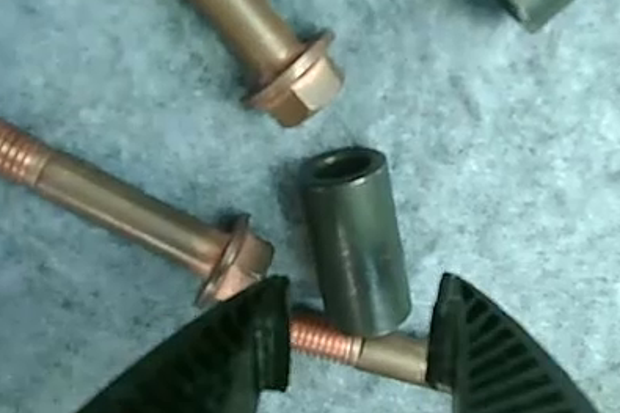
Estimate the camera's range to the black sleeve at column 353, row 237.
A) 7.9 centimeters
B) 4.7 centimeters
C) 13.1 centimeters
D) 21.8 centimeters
C) 13.1 centimeters
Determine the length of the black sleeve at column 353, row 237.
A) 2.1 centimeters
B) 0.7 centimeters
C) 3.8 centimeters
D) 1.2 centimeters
C) 3.8 centimeters
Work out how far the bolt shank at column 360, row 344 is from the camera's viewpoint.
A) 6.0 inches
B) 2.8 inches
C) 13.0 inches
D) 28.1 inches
A) 6.0 inches
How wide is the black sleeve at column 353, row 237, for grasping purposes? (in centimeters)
1.7 centimeters
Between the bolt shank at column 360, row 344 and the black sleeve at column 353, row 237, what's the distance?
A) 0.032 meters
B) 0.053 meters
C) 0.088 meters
A) 0.032 meters
